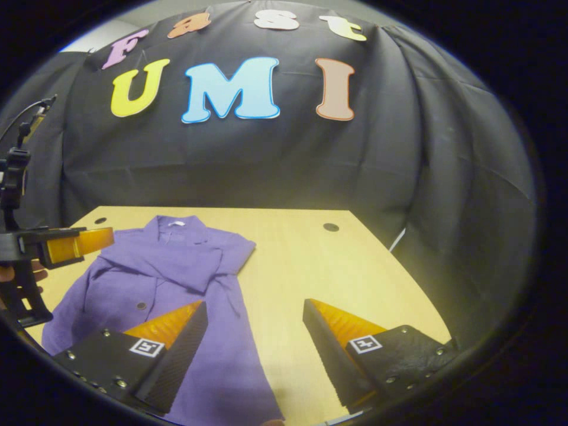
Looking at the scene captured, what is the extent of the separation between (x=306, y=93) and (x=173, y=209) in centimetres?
69.5

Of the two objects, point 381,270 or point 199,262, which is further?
point 381,270

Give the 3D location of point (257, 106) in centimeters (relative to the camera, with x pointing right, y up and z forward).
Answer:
(-7.2, 40.2, 53.3)

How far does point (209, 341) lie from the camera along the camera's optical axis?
195mm

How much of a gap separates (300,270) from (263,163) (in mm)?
431

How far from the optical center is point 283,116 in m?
0.566

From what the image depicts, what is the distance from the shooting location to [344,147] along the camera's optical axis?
63.9cm

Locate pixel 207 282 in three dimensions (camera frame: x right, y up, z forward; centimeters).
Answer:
(-12.9, -13.7, 28.8)

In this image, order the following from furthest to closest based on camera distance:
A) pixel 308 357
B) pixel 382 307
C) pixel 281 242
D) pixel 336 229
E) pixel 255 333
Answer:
pixel 336 229 → pixel 281 242 → pixel 382 307 → pixel 255 333 → pixel 308 357

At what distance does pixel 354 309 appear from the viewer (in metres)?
0.289

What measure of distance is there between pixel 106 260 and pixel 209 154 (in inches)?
20.03

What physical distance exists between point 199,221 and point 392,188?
72.5cm

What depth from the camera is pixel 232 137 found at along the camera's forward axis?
23.12 inches

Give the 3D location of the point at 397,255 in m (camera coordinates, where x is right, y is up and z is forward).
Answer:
(0.510, -0.204, 0.710)

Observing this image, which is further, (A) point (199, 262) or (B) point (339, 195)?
(B) point (339, 195)

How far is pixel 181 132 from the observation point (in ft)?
1.842

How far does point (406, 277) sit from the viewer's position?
14.62 inches

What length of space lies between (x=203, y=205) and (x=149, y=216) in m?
0.216

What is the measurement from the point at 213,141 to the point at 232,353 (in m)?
0.671

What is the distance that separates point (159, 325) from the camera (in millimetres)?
78

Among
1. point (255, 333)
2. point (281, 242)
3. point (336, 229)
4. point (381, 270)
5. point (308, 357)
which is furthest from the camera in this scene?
point (336, 229)

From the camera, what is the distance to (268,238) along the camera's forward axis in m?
0.501

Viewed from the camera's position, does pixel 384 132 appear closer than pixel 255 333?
No
